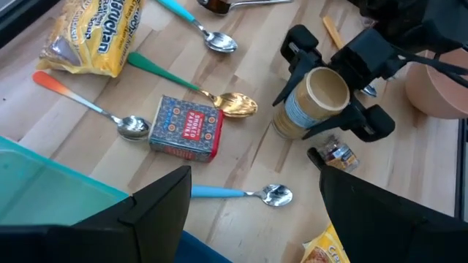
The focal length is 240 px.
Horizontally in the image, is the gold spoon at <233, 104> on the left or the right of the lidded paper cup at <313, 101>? Left
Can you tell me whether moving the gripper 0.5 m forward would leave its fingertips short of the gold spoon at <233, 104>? Nope
